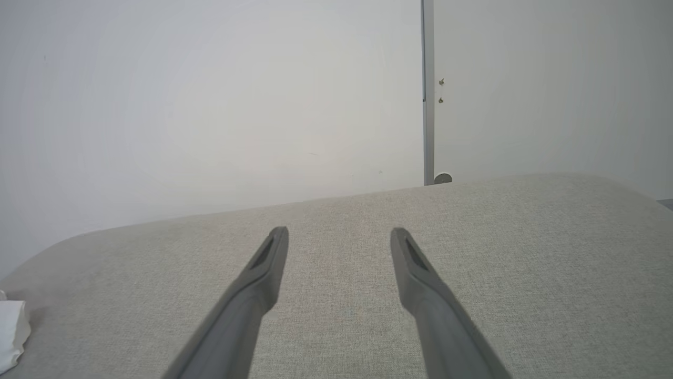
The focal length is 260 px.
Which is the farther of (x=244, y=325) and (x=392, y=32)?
(x=392, y=32)

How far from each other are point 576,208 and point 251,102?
22.63 inches

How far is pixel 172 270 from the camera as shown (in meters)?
0.33

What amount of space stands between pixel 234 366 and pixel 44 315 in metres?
0.43

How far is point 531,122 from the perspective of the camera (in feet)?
1.86

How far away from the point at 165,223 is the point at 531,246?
1.865 feet

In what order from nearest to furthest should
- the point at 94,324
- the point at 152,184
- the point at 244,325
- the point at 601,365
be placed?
the point at 244,325, the point at 601,365, the point at 94,324, the point at 152,184

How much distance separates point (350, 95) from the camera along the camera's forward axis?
53.5cm

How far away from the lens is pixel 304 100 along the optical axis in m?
0.55

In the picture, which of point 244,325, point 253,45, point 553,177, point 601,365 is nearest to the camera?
point 244,325

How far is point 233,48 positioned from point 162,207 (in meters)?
0.47

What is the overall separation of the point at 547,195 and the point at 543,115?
326 millimetres

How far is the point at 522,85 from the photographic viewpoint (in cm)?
53.0

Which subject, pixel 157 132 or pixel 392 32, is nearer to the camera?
pixel 392 32

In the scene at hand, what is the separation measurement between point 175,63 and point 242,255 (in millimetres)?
451

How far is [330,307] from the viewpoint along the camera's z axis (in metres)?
0.24

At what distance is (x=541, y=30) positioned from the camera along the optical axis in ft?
1.56

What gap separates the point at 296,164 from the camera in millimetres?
619

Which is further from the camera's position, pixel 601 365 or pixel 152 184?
pixel 152 184

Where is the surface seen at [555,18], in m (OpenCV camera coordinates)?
(0.414, -0.324, 0.465)

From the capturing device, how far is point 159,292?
0.30 metres

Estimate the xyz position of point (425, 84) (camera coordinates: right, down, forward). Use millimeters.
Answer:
(181, -213, 521)

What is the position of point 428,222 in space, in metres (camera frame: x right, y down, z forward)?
(0.115, 0.040, 0.323)
